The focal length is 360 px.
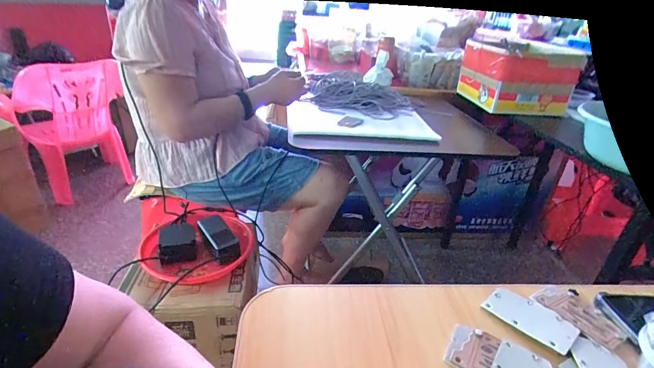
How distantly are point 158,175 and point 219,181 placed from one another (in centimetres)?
20.3

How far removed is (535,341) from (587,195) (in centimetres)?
159.5

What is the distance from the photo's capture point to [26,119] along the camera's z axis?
5.704 ft

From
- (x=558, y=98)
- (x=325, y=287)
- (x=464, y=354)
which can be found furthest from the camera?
(x=558, y=98)

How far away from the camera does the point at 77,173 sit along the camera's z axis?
205.0 cm

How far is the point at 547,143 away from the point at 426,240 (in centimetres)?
67.6

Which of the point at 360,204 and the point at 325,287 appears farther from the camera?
the point at 360,204

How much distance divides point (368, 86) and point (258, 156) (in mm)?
445

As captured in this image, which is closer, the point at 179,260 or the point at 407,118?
the point at 179,260

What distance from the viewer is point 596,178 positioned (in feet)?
5.12

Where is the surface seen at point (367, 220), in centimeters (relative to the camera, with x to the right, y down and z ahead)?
(18.4, 16.6, 161.8)

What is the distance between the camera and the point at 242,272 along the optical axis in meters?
0.74

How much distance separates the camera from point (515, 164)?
1.59 m

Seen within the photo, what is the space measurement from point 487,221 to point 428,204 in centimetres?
33.2

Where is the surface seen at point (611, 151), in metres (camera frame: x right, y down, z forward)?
(0.666, -0.076, 0.832)

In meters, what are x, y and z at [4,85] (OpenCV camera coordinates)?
(-1.694, -0.518, 1.871)

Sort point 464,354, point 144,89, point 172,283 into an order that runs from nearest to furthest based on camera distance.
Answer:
point 464,354, point 172,283, point 144,89

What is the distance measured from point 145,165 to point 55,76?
2.991ft

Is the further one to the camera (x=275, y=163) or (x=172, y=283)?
(x=275, y=163)

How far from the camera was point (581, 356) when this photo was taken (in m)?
0.34

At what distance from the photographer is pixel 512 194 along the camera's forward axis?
1688 mm

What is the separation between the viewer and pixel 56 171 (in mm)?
1868

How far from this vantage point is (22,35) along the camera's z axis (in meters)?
2.09
